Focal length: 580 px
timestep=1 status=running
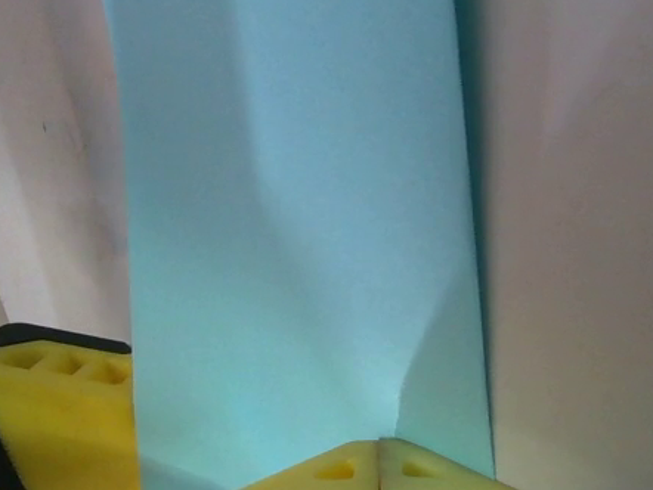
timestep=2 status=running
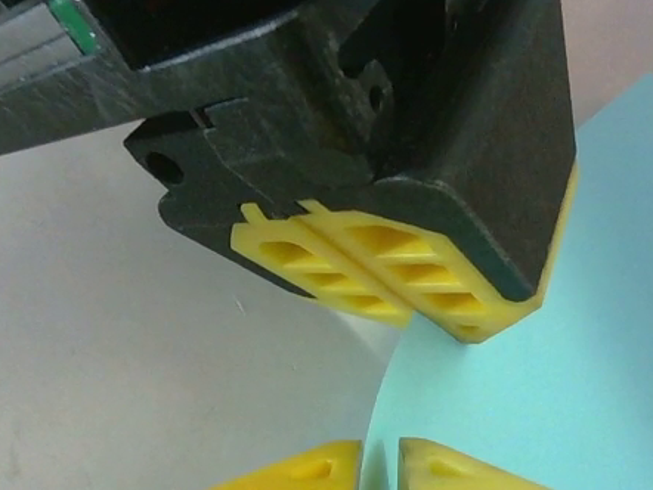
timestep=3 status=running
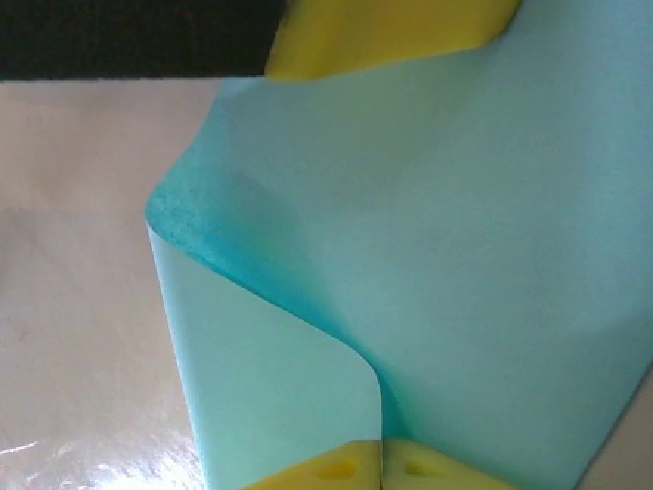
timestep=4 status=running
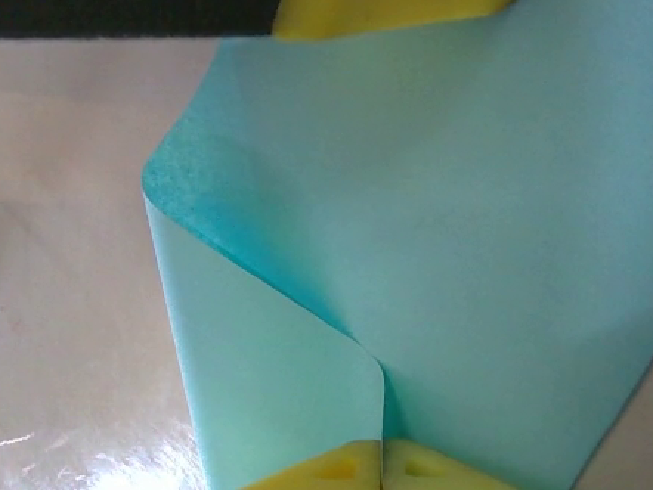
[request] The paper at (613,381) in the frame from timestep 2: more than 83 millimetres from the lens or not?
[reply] yes
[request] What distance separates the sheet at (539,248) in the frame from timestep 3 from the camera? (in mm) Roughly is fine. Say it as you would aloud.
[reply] seventy-five millimetres
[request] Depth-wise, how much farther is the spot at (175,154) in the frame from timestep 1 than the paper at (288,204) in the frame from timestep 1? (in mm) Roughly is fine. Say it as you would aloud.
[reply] twenty-four millimetres
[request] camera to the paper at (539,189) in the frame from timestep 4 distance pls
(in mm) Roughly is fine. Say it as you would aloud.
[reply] seventy-four millimetres
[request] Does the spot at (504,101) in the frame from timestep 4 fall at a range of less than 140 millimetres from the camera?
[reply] yes
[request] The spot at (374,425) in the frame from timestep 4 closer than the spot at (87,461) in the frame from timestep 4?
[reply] yes
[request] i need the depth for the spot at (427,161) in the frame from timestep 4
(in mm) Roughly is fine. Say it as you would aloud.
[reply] eighty-six millimetres
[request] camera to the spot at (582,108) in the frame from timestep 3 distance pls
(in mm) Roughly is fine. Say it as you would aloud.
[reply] seventy millimetres
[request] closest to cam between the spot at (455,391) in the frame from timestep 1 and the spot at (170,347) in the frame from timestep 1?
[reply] the spot at (455,391) in the frame from timestep 1
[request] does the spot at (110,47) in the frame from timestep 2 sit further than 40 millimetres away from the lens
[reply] yes
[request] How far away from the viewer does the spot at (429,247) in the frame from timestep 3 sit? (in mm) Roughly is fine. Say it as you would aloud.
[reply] eighty-eight millimetres
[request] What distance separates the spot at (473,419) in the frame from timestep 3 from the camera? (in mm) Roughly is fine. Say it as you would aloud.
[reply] eighty-three millimetres
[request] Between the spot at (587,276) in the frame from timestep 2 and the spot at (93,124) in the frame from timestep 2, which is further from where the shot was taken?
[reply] the spot at (587,276) in the frame from timestep 2
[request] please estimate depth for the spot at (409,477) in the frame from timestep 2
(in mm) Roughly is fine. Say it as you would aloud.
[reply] seventy-six millimetres
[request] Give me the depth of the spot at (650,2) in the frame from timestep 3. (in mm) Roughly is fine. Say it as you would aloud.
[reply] sixty-four millimetres
